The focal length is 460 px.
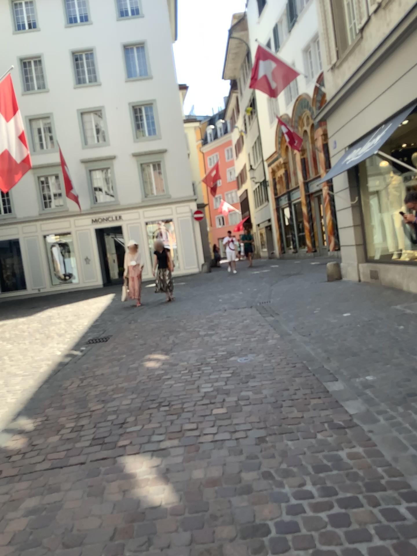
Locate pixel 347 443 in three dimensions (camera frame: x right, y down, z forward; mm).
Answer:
(829, 1000, 2766)

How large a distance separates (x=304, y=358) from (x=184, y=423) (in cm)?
186

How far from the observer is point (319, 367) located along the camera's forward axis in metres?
4.40

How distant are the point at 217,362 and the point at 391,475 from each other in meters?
2.65

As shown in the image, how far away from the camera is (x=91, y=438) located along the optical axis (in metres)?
3.29

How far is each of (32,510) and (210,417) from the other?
4.46ft

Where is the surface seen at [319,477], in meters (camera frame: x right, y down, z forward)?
(0.57, 1.05, 2.40)

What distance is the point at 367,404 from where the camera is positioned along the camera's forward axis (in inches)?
132

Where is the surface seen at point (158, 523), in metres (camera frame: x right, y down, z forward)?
(-0.24, 1.14, 2.14)

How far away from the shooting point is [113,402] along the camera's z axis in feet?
13.2

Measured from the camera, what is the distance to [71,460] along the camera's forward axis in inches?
117

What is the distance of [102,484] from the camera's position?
258 centimetres

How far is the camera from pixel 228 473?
2.53 meters

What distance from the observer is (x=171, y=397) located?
154 inches

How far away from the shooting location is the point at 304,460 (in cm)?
260
